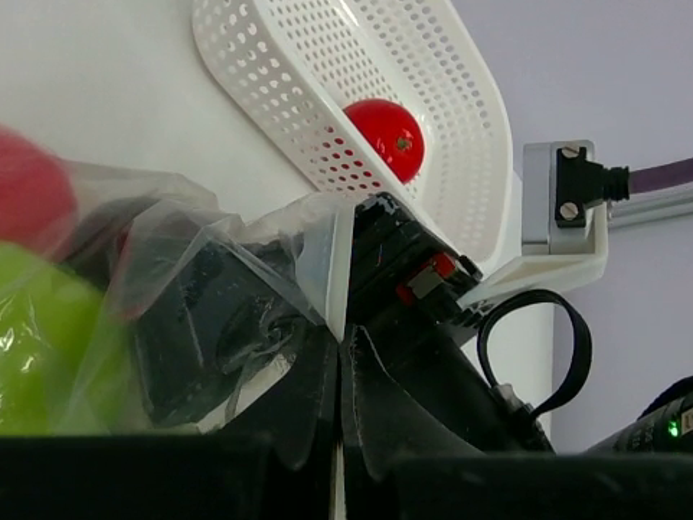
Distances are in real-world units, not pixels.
* **measured distance pixel [538, 156] to pixel [477, 114]:** 43.8cm
* **greater camera distance (pixel [330, 392], pixel [477, 114]):** Pixel [477, 114]
* **camera depth of pixel [538, 156]:** 18.9cm
